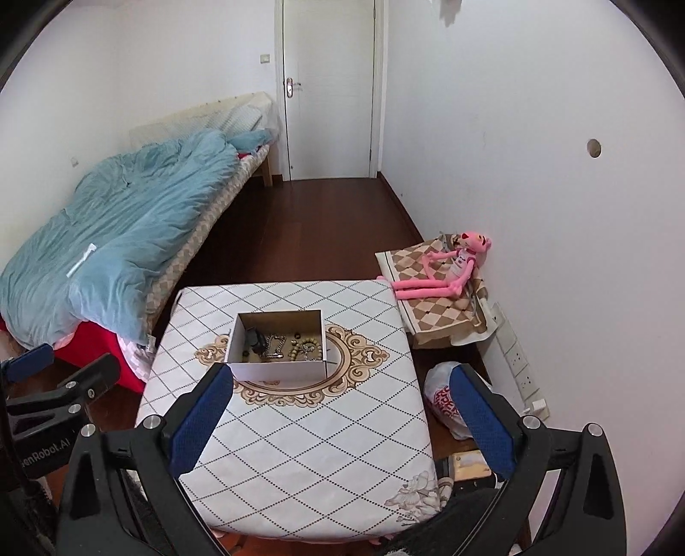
**How far into the scene is the point at column 326, row 227, counting from the camera?**
Approximately 1.77 meters

**In this picture, how far from the camera is the point at column 478, row 436?**
Approximately 0.08 meters

**Let me know the depth of the point at column 371, row 141.**
Approximately 2.24 meters

**What's the range from the camera to the point at column 188, row 293?**
Approximately 0.65 meters

**Tell me how far into the scene the point at column 302, row 439 sits, measured from the camera.**
Approximately 0.40 meters

**distance camera the point at column 183, row 130**
Approximately 1.76 meters

